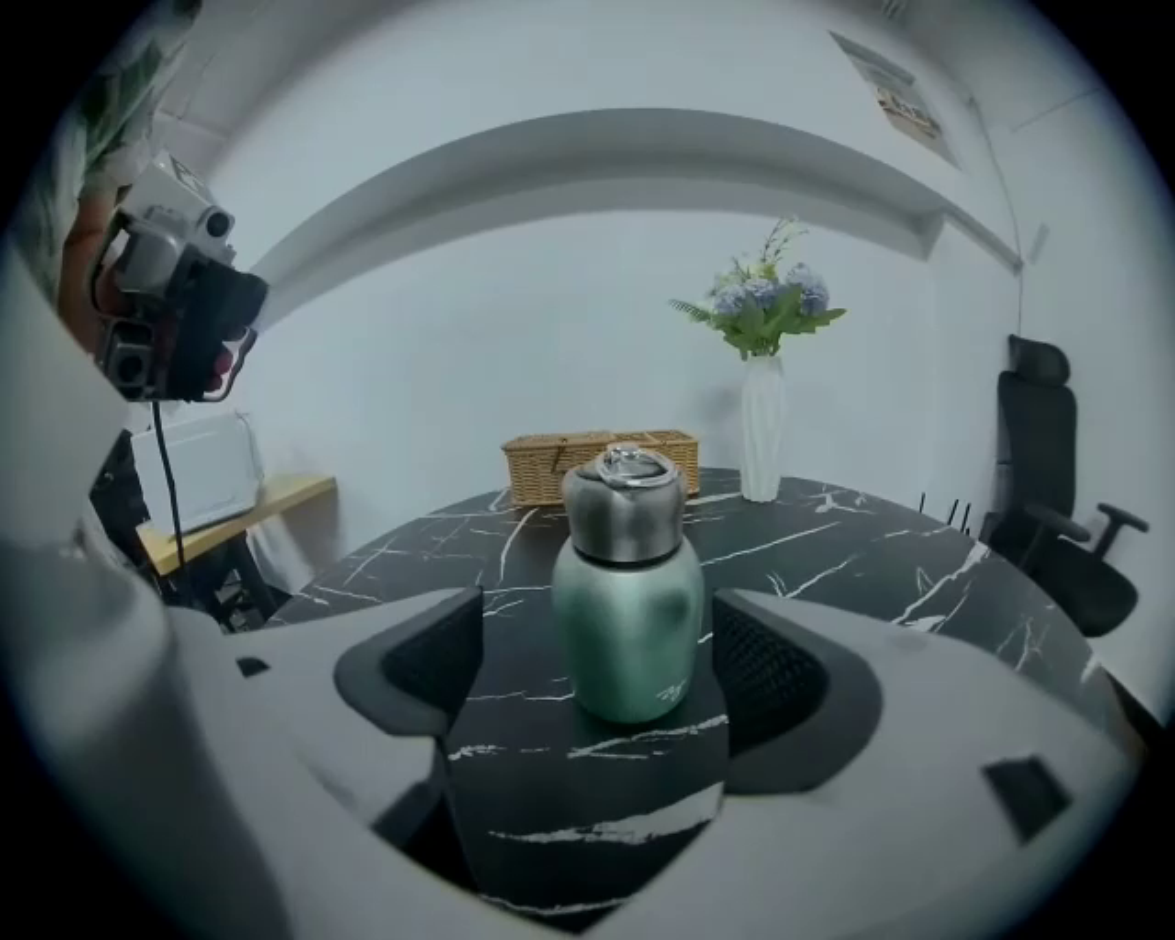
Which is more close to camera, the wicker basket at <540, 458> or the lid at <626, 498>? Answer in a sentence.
Of the wicker basket at <540, 458> and the lid at <626, 498>, the one in front from the camera's view is the lid.
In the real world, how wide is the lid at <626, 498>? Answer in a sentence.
Width-wise, the lid at <626, 498> comes in at 47 mm.
